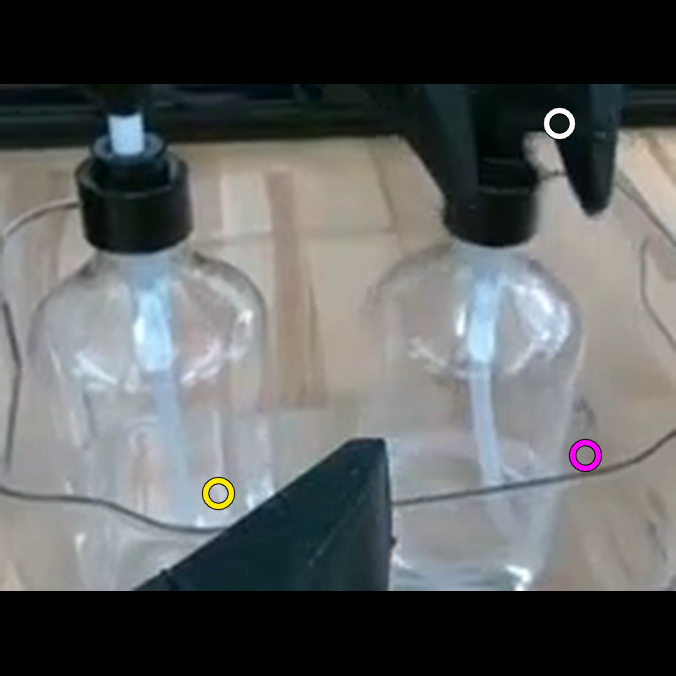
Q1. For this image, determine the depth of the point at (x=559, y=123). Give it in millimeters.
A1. 289

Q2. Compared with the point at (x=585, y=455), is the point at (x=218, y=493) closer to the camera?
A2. yes

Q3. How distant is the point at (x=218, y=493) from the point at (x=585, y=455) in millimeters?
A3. 204

